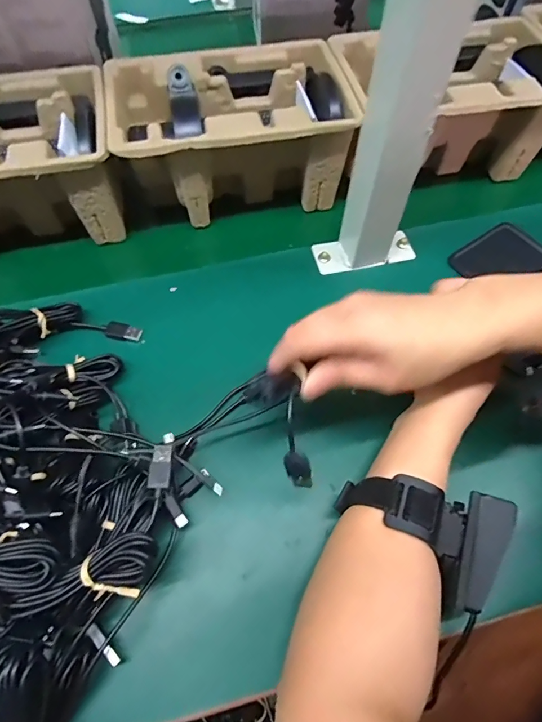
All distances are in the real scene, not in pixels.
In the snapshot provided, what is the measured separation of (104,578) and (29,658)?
53 mm

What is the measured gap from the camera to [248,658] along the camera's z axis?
0.277 m

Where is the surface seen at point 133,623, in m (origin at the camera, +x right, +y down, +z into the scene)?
(-0.093, 0.177, 0.286)

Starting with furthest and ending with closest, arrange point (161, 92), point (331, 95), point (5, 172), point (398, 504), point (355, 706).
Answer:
point (161, 92), point (331, 95), point (5, 172), point (398, 504), point (355, 706)

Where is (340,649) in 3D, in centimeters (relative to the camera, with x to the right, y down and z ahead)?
(3.7, 15.3, 22.6)

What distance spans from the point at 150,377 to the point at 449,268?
0.313 metres

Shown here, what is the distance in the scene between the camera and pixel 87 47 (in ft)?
1.443

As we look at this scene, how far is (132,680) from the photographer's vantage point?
270mm

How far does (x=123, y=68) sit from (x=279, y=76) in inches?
6.08

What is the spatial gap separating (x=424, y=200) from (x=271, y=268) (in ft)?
0.749

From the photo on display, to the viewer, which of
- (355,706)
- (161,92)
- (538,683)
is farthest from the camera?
(161,92)

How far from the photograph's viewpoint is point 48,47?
44.2 centimetres

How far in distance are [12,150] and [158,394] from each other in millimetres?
240

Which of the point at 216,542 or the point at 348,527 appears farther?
the point at 216,542

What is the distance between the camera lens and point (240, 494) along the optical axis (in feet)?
1.068

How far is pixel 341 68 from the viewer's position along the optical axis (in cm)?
42.5

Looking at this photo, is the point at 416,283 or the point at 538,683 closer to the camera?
the point at 538,683

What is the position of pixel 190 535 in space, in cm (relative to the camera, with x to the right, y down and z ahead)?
(-5.9, 12.9, 31.4)

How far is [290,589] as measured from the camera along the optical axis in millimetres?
297

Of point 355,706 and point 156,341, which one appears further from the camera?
point 156,341

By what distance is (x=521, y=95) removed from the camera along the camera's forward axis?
0.397m

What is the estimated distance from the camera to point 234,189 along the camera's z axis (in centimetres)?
47.4
